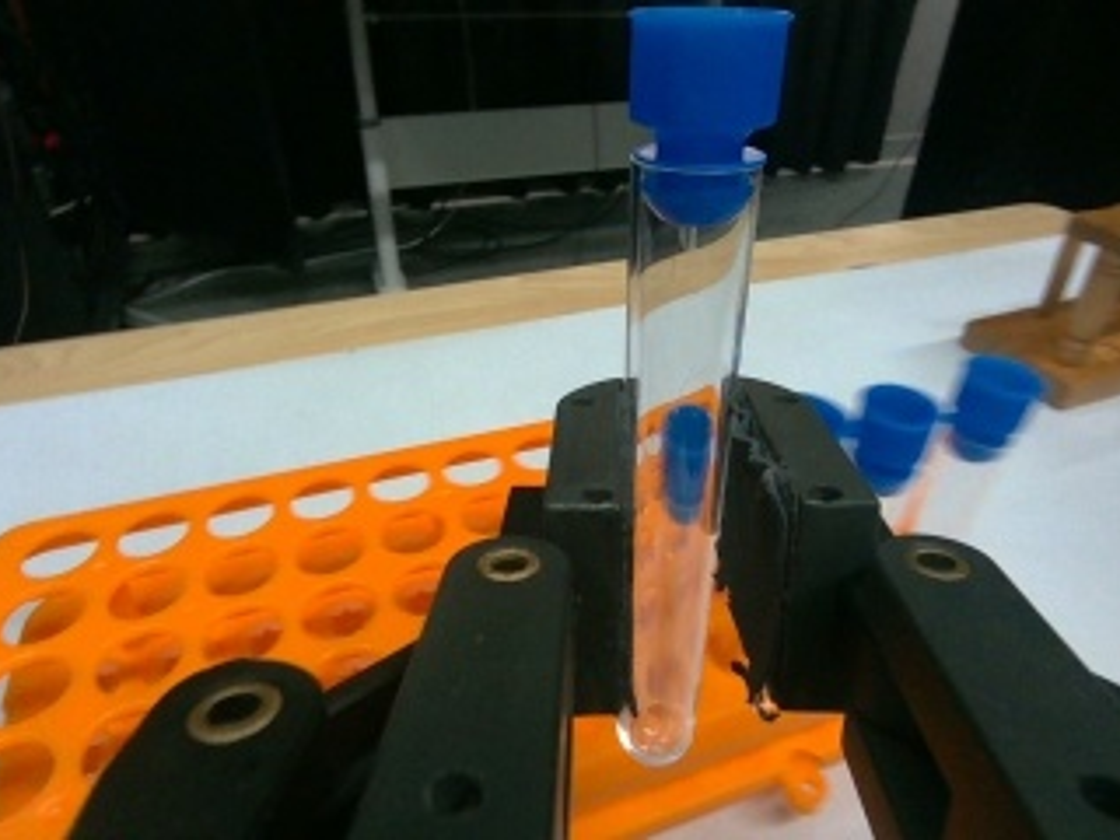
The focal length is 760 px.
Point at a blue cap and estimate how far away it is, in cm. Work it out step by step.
Pixel: (1006, 386)
Endpoints: (978, 460), (1012, 360)
Apparent size = sqrt((1012 - 978)**2 + (460 - 360)**2) = 106 px
Actual size ~ 2.2 cm
Distance = focal length * actual size / apparent size = 760 * 2.2 / 106 = 15.8 cm
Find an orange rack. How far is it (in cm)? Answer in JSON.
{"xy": [278, 568], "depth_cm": 20.1}
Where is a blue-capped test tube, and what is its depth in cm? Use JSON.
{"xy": [705, 50], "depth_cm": 6.1}
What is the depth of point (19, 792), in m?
0.155
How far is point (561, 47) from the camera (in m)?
1.871
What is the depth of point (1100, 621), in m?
0.257
